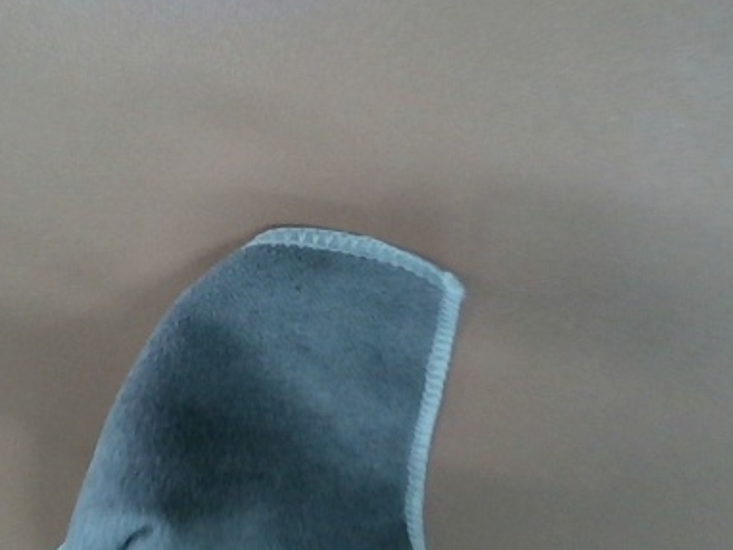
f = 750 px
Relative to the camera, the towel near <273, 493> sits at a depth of 24.1 cm.
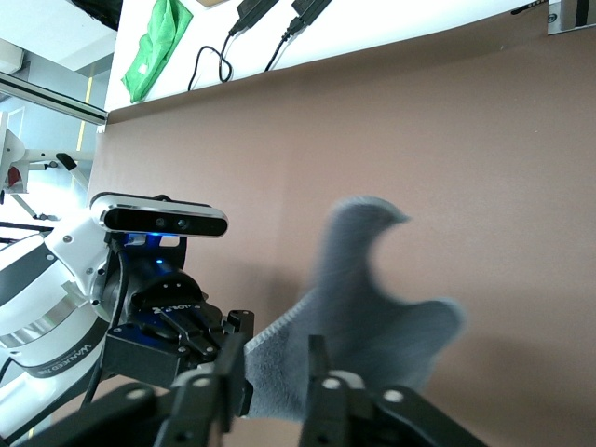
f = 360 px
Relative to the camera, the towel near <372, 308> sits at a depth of 20.5 cm.
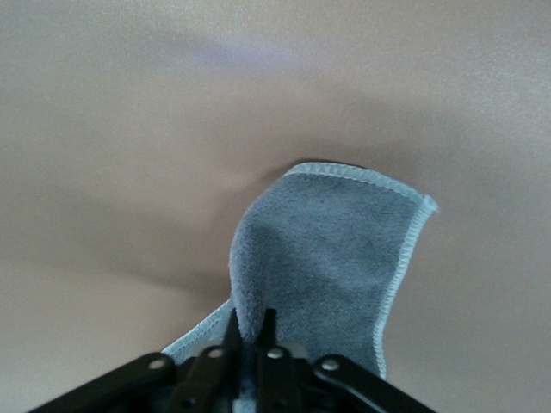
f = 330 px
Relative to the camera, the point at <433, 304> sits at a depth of 19.1 cm.
